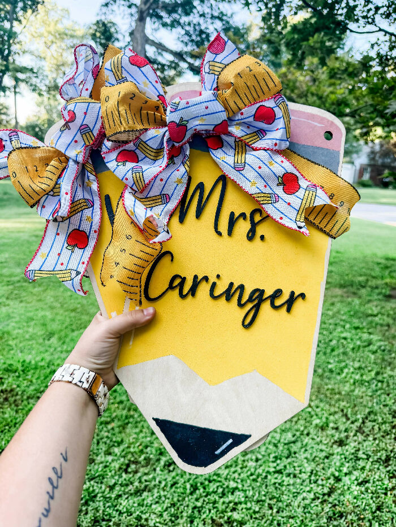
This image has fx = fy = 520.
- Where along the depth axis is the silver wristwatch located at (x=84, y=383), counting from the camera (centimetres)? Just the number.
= 55.6
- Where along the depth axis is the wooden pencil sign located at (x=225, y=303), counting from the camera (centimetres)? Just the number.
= 53.9
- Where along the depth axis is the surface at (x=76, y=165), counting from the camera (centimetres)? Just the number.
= 54.4
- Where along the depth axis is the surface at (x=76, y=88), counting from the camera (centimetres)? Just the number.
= 54.1
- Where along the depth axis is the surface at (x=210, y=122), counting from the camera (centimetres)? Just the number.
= 51.6
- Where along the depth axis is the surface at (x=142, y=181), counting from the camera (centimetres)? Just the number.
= 52.6
